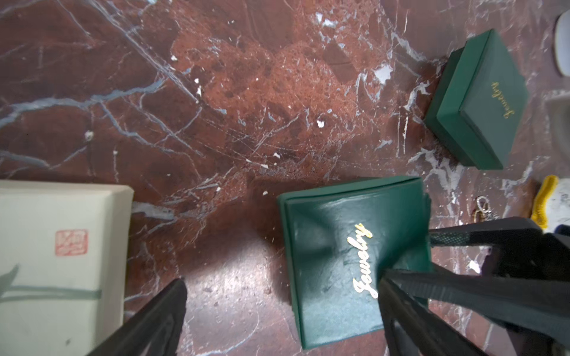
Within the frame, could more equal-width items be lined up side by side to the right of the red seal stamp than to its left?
Yes.
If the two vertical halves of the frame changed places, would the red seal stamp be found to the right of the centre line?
Yes.
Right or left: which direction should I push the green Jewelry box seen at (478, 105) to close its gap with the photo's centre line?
Left.
